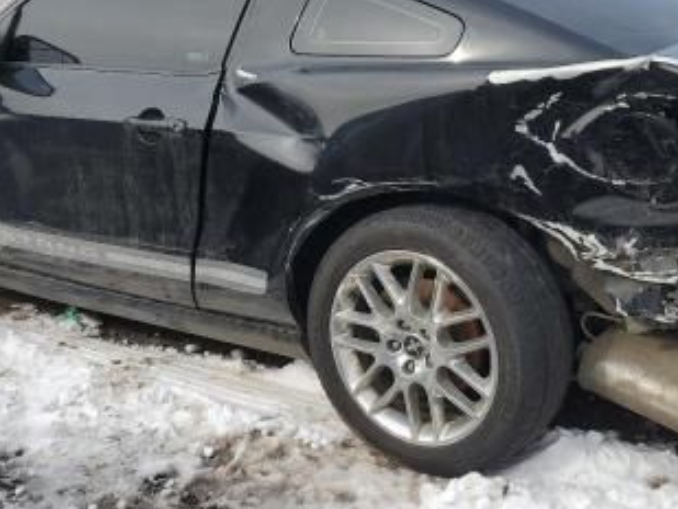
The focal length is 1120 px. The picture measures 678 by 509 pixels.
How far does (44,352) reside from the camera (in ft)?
13.9

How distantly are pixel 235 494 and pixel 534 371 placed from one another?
93 cm

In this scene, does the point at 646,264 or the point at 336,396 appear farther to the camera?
the point at 336,396

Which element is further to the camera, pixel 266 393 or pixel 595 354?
pixel 266 393

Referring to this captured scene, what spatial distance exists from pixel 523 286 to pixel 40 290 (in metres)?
2.06

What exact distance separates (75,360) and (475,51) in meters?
1.97

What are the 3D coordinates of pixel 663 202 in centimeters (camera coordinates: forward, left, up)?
(275, -80, 13)

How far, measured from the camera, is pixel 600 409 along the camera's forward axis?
362 cm

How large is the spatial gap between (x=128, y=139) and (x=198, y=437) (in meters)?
0.99

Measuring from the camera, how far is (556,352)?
9.88 ft

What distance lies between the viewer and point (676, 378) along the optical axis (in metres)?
3.00

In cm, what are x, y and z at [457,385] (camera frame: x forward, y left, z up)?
(318, -33, -37)

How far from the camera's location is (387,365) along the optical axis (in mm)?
3273

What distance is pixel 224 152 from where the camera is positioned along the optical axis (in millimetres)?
3448

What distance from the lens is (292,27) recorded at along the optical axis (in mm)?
3402

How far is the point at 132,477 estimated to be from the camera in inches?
133

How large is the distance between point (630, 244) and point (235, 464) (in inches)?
53.7

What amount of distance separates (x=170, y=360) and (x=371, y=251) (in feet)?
4.12

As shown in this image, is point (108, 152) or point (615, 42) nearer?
point (615, 42)

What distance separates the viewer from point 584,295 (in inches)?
120

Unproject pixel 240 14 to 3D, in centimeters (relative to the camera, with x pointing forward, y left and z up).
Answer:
(353, 31, 76)
